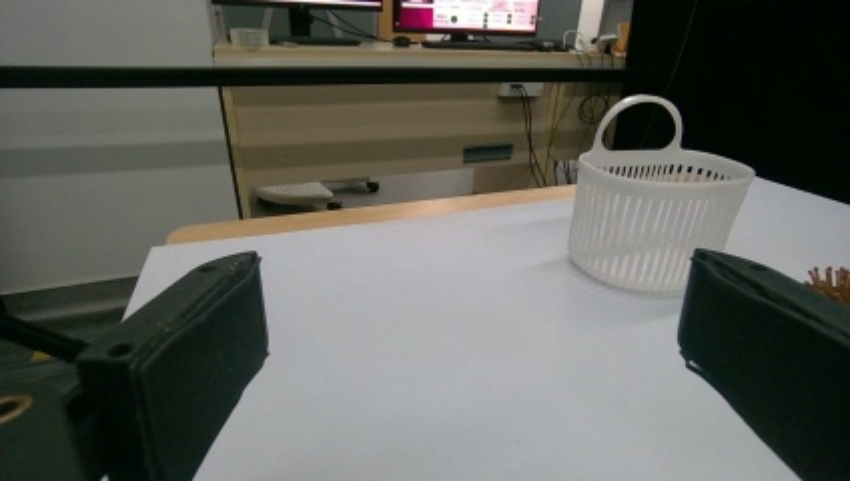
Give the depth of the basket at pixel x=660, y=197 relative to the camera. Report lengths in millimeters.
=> 308 mm
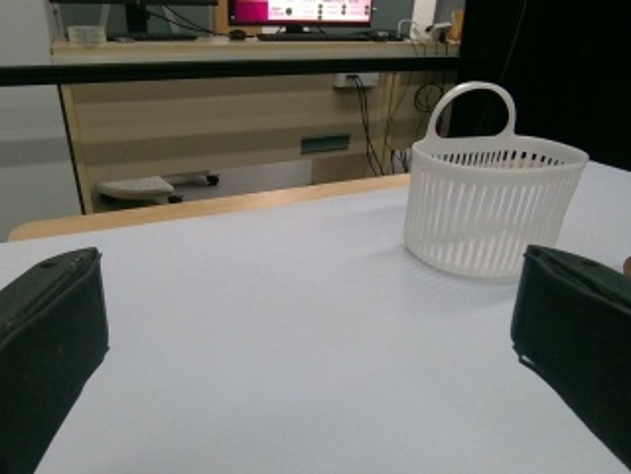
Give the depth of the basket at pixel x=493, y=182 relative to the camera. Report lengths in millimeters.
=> 304 mm
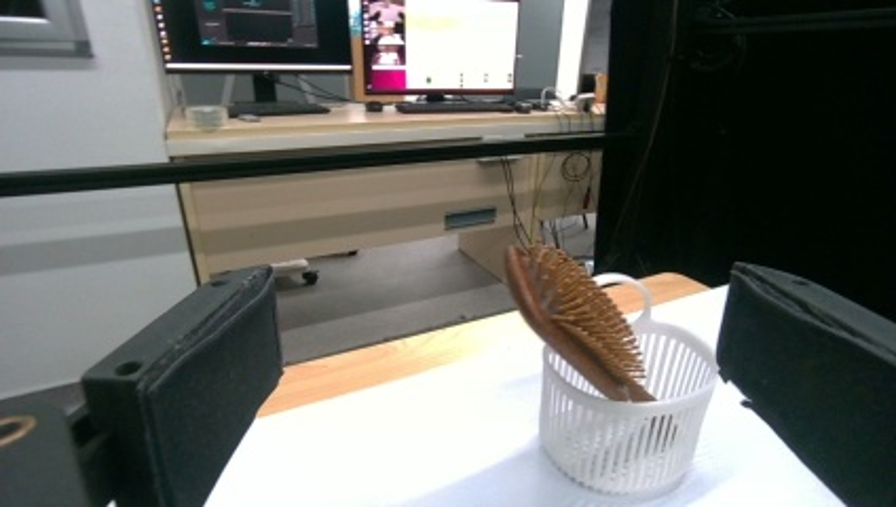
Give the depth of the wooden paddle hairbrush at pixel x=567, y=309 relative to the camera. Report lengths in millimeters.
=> 273 mm
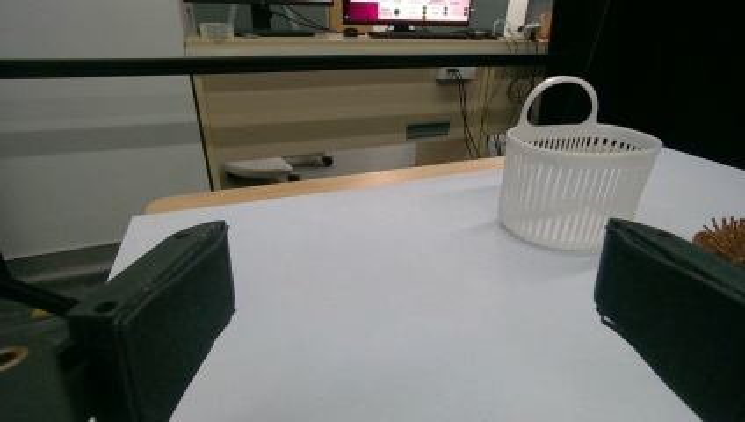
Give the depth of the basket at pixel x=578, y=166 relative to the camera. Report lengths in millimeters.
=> 306 mm
